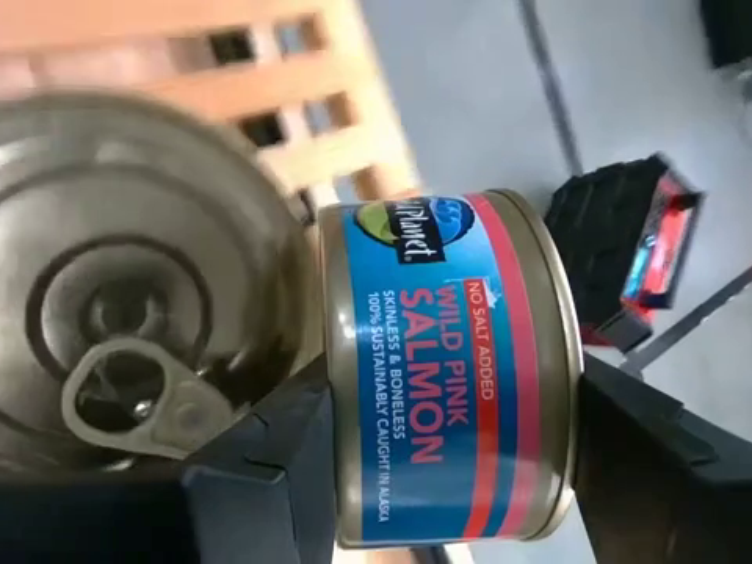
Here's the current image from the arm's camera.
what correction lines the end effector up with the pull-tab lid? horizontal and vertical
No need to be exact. 0.08 meters to the left and 0.00 meters up to line up with the pull-tab lid.
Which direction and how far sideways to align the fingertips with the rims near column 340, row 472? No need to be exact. It's 0.02 meters to the left.
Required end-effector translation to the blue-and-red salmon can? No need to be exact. To get to the blue-and-red salmon can: 0.00 meters to the left, 0.01 meters up and 0.02 meters back.
